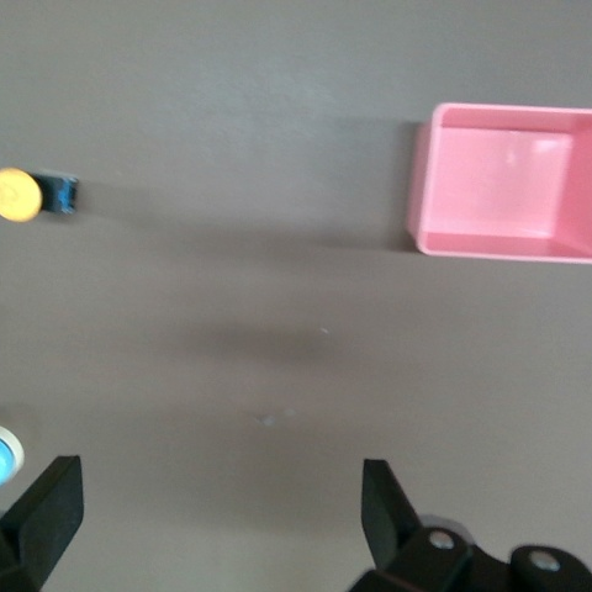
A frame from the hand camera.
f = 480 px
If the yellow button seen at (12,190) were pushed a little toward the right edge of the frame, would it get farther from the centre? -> no
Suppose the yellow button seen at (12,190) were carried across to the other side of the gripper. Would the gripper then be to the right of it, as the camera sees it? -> no
